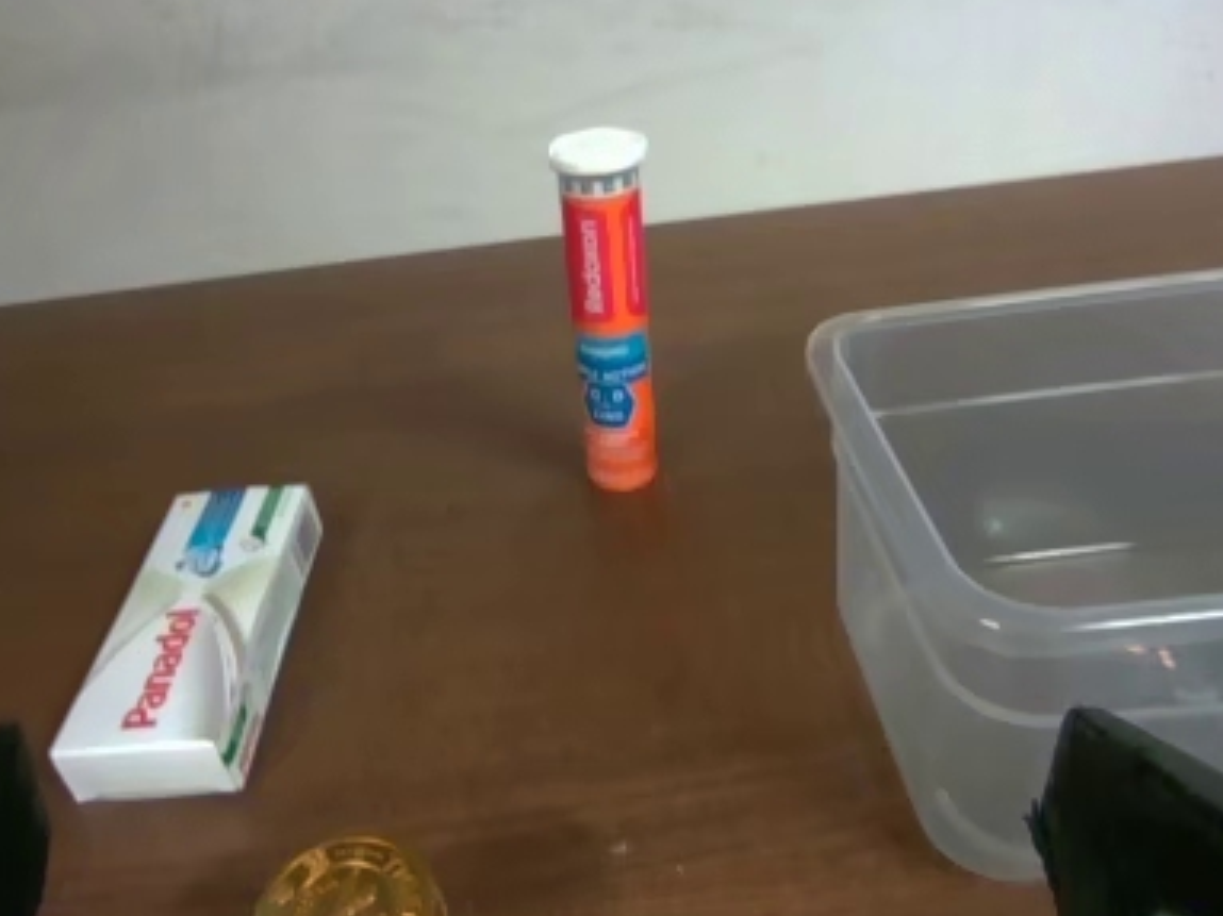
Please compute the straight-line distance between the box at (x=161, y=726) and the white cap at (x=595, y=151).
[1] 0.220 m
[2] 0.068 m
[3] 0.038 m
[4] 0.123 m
1
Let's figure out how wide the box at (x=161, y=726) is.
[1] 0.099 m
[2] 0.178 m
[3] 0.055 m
3
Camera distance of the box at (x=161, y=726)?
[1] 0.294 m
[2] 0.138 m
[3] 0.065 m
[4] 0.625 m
1
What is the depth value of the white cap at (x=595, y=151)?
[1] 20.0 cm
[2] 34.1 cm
2
